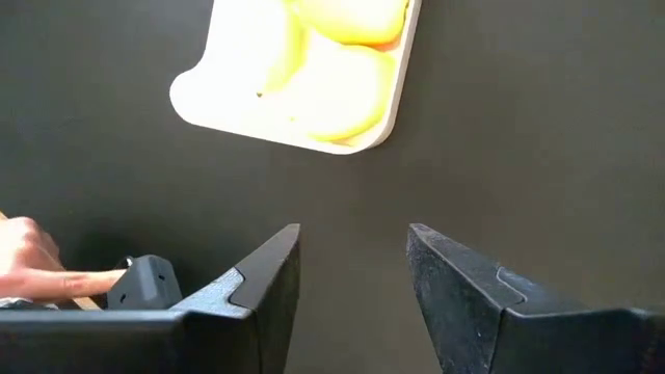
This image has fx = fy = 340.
please estimate depth for the basket @ (198, 99)
Approximately 21.7cm
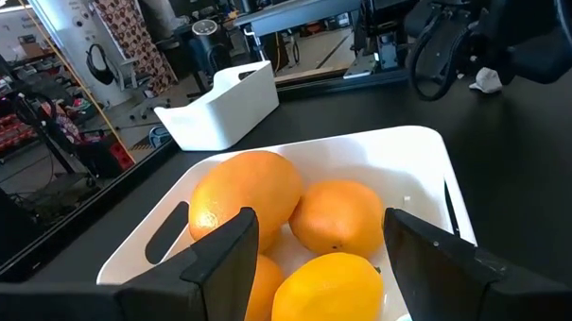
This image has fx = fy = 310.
please estimate depth for the fruits @ (316, 234)
Approximately 20.7cm
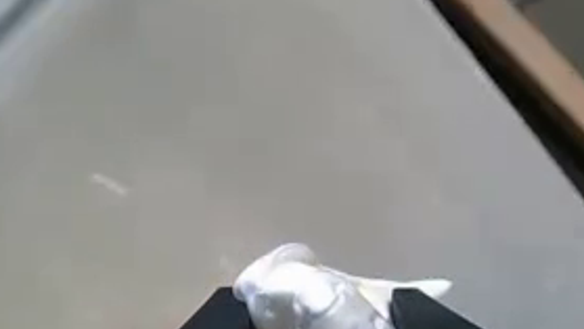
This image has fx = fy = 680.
please estimate depth for point (323, 225)
Approximately 20.7cm
